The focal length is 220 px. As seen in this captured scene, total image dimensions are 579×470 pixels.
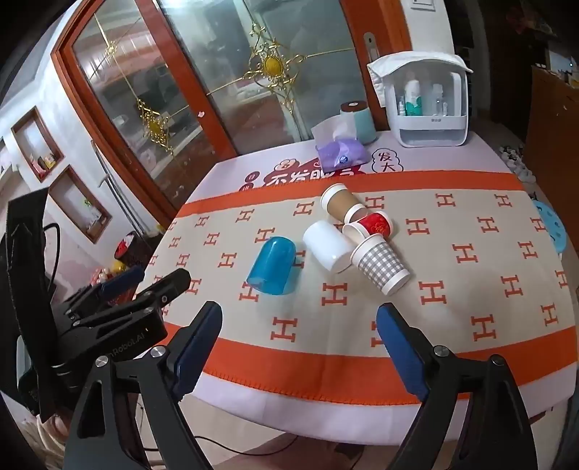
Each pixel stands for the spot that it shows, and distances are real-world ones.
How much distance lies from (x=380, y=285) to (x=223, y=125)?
0.92 meters

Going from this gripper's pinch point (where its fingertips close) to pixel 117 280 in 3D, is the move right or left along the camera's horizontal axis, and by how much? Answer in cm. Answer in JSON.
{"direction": "left", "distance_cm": 18.5}

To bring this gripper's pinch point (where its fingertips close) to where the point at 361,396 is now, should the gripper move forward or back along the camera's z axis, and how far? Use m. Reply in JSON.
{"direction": "forward", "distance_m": 0.142}

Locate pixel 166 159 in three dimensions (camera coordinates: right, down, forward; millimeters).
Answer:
(-914, -614, 1242)

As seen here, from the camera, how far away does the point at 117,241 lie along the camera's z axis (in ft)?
4.37

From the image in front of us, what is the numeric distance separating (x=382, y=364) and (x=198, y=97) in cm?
106.5

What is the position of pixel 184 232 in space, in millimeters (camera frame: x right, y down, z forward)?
(-392, -55, 685)

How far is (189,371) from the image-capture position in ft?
0.24

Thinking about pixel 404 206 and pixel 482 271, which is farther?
pixel 404 206

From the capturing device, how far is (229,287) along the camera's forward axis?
0.48 metres

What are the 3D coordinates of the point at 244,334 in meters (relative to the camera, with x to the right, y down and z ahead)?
(-0.104, 0.167, 0.396)

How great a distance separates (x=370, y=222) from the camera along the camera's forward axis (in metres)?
0.39

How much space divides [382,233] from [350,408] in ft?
1.00

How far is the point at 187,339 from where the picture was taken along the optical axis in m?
0.08

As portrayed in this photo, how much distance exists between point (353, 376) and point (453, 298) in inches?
8.42

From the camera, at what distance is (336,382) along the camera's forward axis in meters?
0.30

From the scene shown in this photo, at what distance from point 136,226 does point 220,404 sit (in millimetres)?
1583

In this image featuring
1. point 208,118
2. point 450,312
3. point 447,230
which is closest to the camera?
point 450,312

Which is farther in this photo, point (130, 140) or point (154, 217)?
point (154, 217)

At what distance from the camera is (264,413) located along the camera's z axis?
0.29 meters

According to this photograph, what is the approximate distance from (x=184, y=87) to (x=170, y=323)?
0.90m

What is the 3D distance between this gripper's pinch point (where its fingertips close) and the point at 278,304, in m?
0.30

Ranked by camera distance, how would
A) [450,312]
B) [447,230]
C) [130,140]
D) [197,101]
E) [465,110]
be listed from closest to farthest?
1. [450,312]
2. [447,230]
3. [465,110]
4. [197,101]
5. [130,140]

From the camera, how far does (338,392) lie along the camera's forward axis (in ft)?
0.94

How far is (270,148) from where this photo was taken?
0.93m

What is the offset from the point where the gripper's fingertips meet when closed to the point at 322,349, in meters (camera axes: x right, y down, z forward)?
(0.038, 0.130, 0.210)

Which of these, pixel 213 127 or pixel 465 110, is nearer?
pixel 465 110
